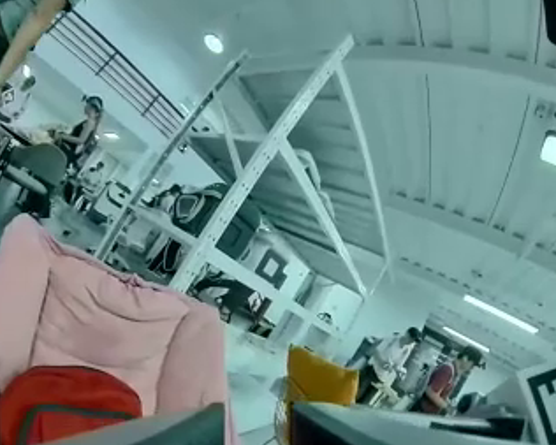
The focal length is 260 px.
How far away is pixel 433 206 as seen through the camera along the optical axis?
2.881m

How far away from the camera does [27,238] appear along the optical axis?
398mm

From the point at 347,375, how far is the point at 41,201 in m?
2.798

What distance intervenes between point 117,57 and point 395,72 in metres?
5.539

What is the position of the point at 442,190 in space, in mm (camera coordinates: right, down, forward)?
(1704, -372, 2606)

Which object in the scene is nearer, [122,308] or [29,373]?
[29,373]

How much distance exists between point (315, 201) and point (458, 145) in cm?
173.9

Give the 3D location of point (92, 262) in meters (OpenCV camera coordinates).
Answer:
(-0.425, 0.080, 0.523)

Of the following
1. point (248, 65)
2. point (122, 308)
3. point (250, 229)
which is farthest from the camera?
point (248, 65)

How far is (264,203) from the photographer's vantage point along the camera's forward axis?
154.9 centimetres

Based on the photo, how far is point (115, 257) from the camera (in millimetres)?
2786

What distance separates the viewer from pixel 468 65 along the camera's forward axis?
4.404 feet

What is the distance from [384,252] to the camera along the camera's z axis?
221.7 cm

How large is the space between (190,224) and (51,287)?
0.521 meters

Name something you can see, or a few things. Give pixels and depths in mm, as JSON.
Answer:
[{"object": "pink seat", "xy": [95, 320], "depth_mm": 475}, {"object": "backpack", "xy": [69, 400], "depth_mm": 299}]

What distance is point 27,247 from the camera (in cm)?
39.3

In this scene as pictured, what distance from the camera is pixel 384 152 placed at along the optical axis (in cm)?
269.6

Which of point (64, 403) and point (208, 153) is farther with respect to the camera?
point (208, 153)
